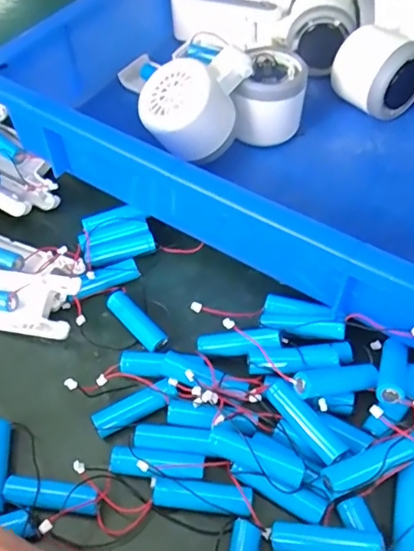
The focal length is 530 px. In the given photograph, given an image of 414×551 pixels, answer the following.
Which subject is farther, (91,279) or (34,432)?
(91,279)

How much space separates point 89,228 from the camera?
378 mm

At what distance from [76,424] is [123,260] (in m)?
0.12

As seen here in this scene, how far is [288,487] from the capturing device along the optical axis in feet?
0.88

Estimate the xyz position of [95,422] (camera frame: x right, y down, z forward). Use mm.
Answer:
(-63, 82, 295)

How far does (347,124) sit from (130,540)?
1.129 feet

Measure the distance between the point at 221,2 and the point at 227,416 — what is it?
36.9 cm

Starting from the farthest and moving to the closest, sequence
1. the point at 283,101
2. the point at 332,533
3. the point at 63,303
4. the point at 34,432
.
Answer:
the point at 283,101
the point at 63,303
the point at 34,432
the point at 332,533

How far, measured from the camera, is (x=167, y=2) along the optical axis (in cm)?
49.7

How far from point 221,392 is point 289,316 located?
2.66 inches

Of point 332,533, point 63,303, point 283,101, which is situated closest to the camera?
point 332,533

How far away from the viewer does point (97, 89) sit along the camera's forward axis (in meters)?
0.46

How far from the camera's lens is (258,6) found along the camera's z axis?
46.9cm

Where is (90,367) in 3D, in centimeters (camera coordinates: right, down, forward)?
(-7.2, 5.7, 32.6)

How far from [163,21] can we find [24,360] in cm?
34.9

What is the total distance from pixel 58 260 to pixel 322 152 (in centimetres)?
21.6

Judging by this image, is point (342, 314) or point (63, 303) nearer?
point (342, 314)

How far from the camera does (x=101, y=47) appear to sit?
1.515 feet

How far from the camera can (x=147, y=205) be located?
0.40 meters

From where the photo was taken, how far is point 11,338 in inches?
13.63

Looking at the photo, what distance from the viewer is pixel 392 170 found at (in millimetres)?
406

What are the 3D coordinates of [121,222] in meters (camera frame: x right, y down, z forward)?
(-0.062, -0.039, 0.386)

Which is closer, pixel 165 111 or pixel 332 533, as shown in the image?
pixel 332 533
